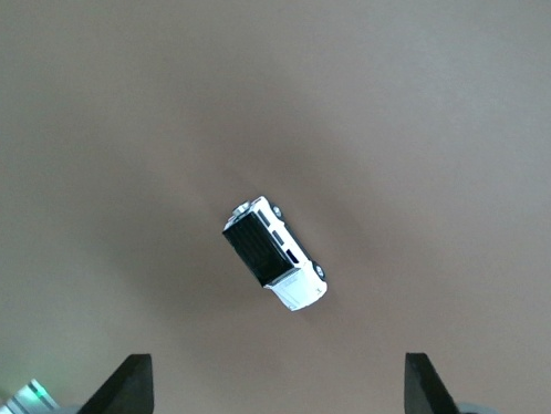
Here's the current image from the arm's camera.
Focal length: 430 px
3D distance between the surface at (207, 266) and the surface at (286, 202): 4.8 in
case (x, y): no case in view
